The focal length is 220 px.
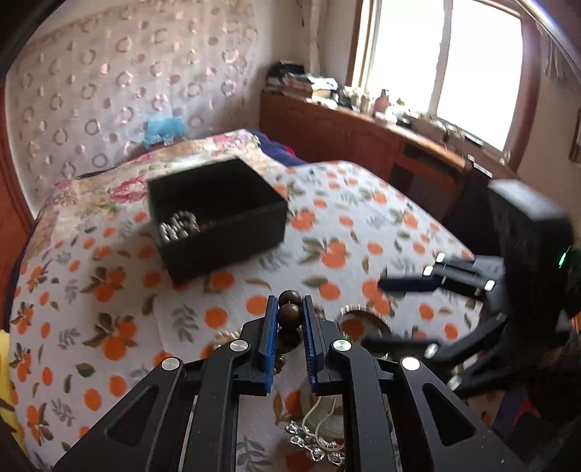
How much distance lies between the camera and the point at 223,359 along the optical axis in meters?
0.07

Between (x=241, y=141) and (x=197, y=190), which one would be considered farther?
(x=241, y=141)

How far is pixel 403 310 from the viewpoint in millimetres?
204

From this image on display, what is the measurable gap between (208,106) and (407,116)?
164.8cm

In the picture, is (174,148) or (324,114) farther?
(324,114)

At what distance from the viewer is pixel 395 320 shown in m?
0.20

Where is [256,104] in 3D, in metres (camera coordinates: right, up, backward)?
(-0.333, 1.417, -1.882)

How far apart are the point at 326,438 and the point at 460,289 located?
161mm

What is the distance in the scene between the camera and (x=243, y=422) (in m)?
0.12

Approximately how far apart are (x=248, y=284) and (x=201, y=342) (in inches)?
2.85

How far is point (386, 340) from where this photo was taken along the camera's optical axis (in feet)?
0.41

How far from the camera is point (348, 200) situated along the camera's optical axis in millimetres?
336

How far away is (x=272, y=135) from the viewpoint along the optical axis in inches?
77.61

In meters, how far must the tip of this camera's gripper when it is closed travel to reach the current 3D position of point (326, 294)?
0.09

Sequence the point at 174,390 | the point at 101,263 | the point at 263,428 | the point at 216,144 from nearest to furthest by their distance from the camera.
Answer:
the point at 174,390, the point at 263,428, the point at 101,263, the point at 216,144

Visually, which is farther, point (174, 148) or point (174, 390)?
point (174, 148)

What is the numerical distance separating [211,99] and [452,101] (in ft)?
6.44

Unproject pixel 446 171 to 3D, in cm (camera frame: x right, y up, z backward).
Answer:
(86.8, 41.9, -96.3)

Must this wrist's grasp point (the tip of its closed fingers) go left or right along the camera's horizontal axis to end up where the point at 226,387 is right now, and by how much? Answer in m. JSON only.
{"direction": "left", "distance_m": 0.019}

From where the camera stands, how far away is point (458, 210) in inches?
25.54

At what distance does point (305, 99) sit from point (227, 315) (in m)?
1.80

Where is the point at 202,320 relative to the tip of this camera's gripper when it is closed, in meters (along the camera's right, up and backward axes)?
(-0.075, -0.028, -0.045)

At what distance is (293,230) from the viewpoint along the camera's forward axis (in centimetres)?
27.2

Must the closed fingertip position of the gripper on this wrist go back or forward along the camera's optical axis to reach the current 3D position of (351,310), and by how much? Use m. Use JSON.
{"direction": "forward", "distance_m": 0.068}

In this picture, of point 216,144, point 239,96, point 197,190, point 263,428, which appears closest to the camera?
point 263,428

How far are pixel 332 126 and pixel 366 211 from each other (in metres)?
1.36

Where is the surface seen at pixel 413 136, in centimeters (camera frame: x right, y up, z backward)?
(74.2, 66.6, -107.3)
